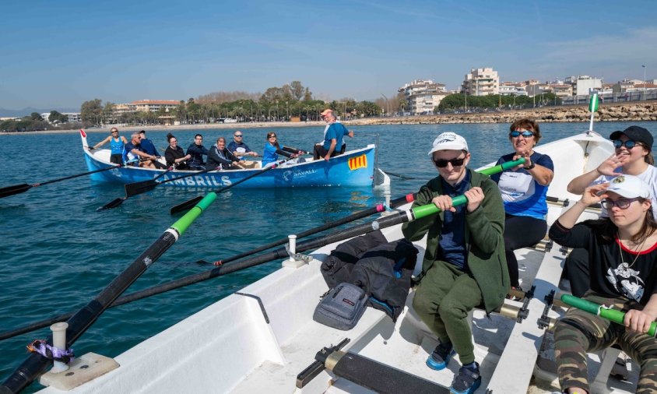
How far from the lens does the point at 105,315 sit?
614 centimetres

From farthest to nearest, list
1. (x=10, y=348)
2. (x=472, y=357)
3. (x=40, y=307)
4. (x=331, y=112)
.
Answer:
1. (x=331, y=112)
2. (x=40, y=307)
3. (x=10, y=348)
4. (x=472, y=357)

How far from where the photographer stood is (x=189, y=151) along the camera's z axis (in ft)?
54.0

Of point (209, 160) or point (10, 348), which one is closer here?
point (10, 348)

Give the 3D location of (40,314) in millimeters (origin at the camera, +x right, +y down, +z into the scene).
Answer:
(-4029, 1637, 6219)

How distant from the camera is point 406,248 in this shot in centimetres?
403

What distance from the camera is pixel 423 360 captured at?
350cm

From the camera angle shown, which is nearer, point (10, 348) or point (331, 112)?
point (10, 348)

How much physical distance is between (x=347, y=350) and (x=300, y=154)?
13.5 metres

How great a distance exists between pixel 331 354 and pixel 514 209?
2.50 m

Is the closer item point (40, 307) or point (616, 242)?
point (616, 242)

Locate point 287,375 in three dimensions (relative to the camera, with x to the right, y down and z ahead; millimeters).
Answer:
(-276, 1208, 3010)

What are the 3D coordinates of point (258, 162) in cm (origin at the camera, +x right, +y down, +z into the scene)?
(-267, -133, 1703)

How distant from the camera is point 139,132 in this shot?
17219 mm

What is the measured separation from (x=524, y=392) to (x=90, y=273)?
7.55m

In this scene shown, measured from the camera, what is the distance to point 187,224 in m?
3.18

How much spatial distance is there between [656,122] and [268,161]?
62.8m

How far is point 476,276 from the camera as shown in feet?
9.64

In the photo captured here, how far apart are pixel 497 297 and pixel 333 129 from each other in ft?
38.7

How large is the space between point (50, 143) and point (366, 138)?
5453cm

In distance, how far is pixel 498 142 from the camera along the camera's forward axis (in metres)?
39.8

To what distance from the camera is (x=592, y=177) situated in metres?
3.83

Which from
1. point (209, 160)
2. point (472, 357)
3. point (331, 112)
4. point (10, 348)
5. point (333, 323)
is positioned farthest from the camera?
point (209, 160)
